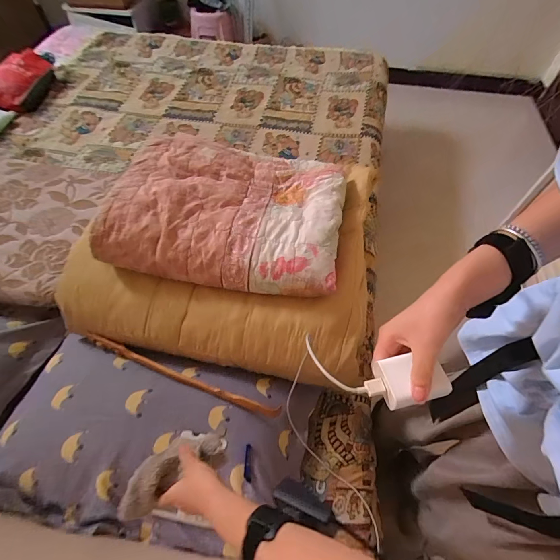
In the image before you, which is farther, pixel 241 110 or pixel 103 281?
pixel 241 110

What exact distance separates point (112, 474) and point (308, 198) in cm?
69.1

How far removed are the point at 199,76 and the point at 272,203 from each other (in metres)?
1.34

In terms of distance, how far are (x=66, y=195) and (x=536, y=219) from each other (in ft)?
5.60

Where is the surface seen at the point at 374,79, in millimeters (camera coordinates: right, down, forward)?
(469, -994, 1597)

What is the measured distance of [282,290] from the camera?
2.157 ft

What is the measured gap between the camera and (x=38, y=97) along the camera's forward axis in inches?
57.14

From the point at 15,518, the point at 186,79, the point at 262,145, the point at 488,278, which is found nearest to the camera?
the point at 488,278

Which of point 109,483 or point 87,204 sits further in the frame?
point 87,204

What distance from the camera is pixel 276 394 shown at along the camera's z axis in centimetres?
70.3

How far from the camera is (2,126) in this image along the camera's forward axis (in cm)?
137.5

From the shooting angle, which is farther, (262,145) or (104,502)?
(262,145)

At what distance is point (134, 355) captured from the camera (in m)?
0.71

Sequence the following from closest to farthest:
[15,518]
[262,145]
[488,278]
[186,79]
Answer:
[488,278], [15,518], [262,145], [186,79]

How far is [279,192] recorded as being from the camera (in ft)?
2.66

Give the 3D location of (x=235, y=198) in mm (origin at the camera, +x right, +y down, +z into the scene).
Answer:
(-103, -187, 741)

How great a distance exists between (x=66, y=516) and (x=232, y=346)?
0.42 m

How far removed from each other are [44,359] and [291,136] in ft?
3.81

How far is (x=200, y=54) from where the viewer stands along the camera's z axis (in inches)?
70.37

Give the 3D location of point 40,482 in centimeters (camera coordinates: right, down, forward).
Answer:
(-44.5, 37.5, 59.9)

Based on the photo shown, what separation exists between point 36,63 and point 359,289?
1.78m

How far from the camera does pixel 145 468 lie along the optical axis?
444mm

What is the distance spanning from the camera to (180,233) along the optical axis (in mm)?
664
